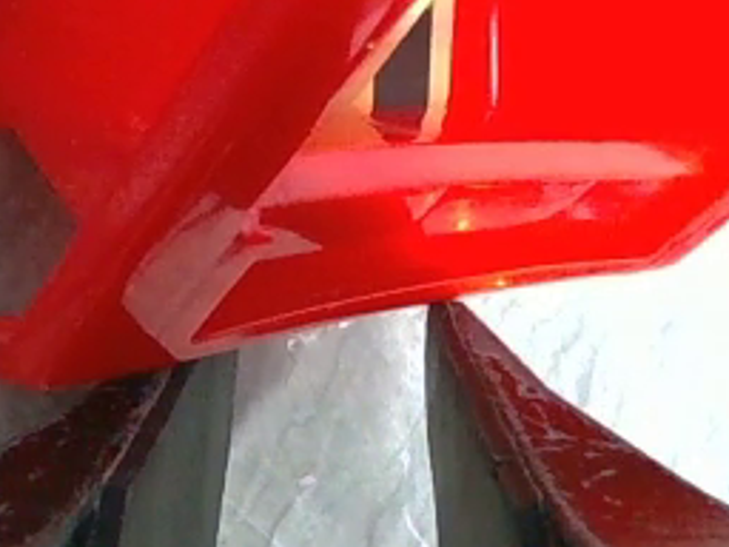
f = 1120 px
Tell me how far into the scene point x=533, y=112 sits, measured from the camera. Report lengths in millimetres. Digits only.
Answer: 188
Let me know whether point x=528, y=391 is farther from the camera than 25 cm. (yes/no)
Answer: no
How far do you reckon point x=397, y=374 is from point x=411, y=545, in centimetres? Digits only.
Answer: 2.9
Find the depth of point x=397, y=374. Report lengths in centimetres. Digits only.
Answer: 18.5
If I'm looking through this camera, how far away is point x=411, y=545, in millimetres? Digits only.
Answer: 190
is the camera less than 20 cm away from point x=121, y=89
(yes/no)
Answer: yes
